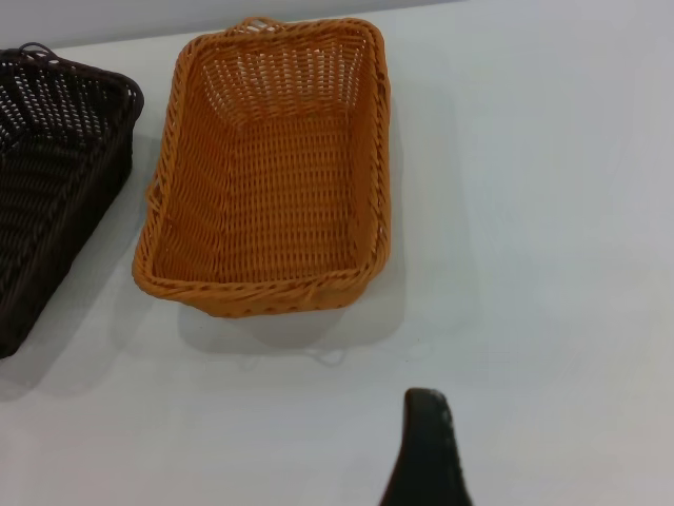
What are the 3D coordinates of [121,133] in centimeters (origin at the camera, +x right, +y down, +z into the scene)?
(-18.2, -10.9, 56.1)

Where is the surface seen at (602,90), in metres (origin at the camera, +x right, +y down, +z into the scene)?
(0.254, -0.157, 0.604)

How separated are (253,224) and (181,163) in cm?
8.2

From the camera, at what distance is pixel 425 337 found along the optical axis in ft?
1.643

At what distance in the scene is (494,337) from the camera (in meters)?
0.493

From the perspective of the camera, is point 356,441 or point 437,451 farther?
point 356,441

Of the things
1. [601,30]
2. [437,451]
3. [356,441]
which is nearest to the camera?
[437,451]

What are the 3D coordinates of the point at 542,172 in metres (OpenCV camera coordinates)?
(0.186, -0.076, 0.566)

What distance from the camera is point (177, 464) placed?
47.6 centimetres

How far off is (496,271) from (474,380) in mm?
95

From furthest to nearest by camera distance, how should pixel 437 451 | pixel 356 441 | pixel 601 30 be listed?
pixel 601 30, pixel 356 441, pixel 437 451

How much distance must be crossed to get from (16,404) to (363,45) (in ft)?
1.370

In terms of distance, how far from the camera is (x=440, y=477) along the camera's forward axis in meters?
0.093

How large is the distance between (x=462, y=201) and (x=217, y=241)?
0.714ft

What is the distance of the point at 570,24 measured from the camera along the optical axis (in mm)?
655

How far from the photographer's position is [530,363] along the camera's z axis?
479 mm

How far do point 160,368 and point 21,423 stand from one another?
0.376 feet

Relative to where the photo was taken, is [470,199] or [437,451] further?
[470,199]

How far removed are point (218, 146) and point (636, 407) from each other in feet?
1.353

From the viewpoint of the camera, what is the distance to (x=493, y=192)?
1.843 ft

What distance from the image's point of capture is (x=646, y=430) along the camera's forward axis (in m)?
0.443

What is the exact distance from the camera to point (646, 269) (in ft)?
1.658

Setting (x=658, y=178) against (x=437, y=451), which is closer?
(x=437, y=451)
